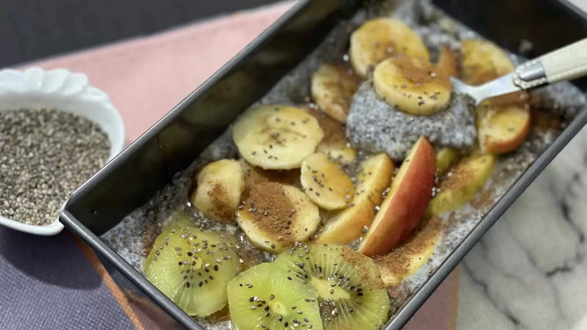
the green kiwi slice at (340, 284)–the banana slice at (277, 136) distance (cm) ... 7.7
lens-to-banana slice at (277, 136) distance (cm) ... 37.6
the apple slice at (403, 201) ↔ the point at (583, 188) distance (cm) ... 10.1
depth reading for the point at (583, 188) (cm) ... 40.2
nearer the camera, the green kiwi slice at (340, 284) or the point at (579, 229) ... green kiwi slice at (340, 284)
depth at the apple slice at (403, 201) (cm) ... 35.6
